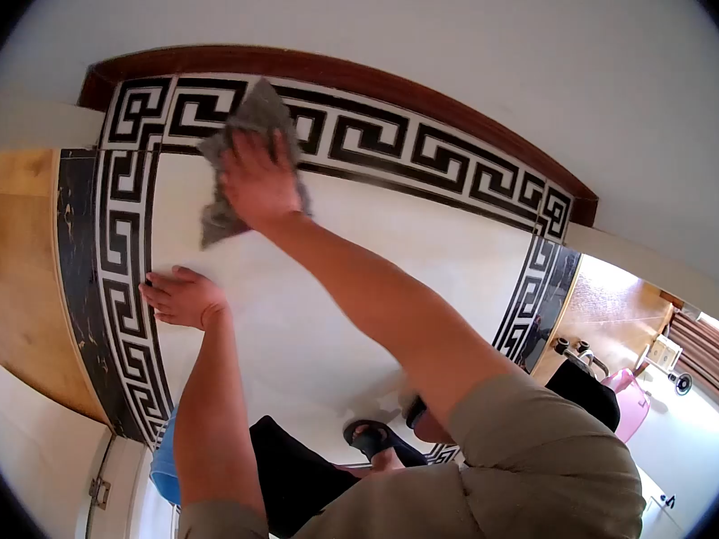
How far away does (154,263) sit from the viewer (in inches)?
15.12

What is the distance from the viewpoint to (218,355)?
1.048 feet

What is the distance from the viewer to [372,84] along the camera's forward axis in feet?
1.136

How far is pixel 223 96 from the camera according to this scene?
0.322 metres

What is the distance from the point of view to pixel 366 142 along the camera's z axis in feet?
1.326

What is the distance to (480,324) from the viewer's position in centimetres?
67.9

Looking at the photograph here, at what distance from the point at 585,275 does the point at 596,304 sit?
9.69 inches

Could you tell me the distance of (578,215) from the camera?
22.07 inches

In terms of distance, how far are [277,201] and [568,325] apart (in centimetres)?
102.3

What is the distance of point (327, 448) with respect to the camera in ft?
2.107

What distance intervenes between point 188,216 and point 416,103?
40.6cm

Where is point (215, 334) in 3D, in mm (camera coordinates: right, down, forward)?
(-205, 94, 350)

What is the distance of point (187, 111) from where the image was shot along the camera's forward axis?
1.032 ft

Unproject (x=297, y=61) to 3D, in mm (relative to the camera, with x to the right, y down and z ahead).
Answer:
(-85, -278, 287)

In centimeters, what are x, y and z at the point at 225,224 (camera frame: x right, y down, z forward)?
(-21.4, -7.1, 39.9)
